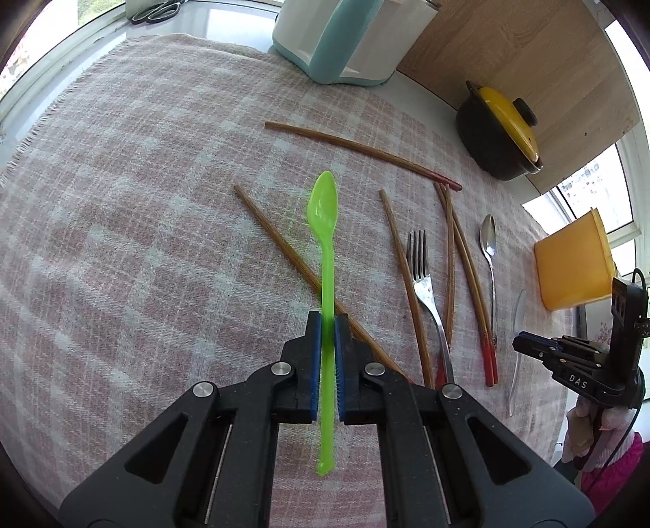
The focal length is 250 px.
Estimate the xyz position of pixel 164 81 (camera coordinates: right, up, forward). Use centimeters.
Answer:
(-15.7, 17.1, 15.9)

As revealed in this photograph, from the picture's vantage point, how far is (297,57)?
8.28 inches

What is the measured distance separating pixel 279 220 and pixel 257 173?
0.131 feet

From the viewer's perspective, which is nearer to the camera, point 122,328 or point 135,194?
point 122,328

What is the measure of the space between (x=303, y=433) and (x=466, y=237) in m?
0.234

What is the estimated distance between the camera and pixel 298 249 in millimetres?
161

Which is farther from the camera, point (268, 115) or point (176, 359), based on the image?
point (268, 115)

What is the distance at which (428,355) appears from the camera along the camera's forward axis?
0.546 feet

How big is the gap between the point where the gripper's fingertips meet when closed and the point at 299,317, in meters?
0.023

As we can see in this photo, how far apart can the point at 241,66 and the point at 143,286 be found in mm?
233

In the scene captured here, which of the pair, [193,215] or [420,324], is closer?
[193,215]

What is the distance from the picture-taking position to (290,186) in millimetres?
173

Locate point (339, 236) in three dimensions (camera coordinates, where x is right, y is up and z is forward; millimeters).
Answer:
(9, 15, 175)

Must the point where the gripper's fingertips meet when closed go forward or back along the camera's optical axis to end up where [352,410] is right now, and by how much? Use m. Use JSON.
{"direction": "back", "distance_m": 0.070}

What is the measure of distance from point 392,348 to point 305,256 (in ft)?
0.291

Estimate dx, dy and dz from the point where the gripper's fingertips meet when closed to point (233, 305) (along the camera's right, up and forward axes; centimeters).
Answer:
(-5.3, 0.7, 0.5)

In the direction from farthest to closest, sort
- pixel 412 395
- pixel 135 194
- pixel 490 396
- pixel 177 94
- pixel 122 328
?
1. pixel 490 396
2. pixel 177 94
3. pixel 135 194
4. pixel 122 328
5. pixel 412 395

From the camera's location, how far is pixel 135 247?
0.121 metres

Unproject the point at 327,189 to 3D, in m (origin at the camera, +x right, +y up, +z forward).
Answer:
(0.001, 0.037, 0.136)

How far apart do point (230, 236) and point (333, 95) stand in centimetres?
18.9

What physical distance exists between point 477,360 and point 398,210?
6.39 inches

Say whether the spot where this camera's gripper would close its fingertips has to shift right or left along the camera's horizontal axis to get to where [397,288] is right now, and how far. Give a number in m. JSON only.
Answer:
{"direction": "right", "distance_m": 0.054}

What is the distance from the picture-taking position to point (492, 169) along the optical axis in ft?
0.974

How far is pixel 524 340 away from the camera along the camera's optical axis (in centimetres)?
18.9

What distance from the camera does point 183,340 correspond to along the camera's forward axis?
118mm

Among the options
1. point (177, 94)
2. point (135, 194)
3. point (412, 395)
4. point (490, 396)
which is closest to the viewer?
point (412, 395)

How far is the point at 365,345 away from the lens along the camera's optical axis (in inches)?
3.60
